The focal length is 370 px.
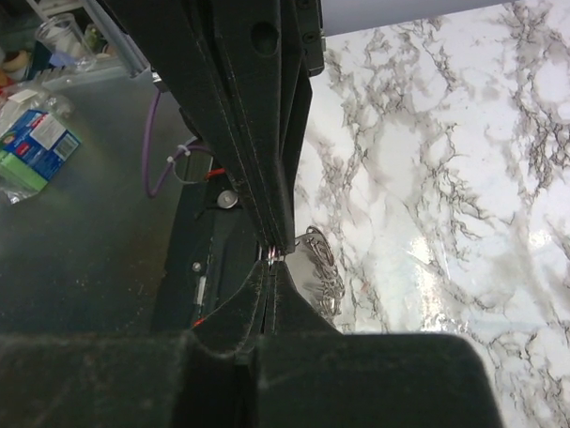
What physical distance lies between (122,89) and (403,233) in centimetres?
61.1

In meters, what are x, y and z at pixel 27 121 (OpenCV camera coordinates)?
(-0.426, -0.153, 0.608)

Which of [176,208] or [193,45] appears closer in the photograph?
[193,45]

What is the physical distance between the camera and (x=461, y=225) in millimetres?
410

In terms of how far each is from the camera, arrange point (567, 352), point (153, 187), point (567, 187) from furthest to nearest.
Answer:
point (153, 187), point (567, 187), point (567, 352)

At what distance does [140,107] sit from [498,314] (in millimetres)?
648

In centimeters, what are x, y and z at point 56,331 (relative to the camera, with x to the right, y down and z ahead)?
(-29.2, 15.1, 46.6)

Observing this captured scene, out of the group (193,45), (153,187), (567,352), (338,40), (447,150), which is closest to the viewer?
(193,45)

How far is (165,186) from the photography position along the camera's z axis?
21.86 inches

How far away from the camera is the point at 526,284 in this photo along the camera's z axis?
36.0 centimetres

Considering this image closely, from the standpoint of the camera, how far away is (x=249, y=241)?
1.540 ft

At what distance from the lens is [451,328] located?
356 mm

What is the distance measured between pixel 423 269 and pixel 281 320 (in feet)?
1.131

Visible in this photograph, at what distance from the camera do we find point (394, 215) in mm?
437

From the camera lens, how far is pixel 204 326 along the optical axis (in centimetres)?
8.4

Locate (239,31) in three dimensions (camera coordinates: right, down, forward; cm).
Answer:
(-1.3, -5.2, 10.6)

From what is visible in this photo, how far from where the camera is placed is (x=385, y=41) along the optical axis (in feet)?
2.003

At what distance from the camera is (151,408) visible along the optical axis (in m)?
0.030

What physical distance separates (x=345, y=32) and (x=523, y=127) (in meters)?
0.363

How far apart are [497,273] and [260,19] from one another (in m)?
0.370

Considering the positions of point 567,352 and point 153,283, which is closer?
point 567,352

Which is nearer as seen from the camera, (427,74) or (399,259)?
(399,259)

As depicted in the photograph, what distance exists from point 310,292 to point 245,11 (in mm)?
339
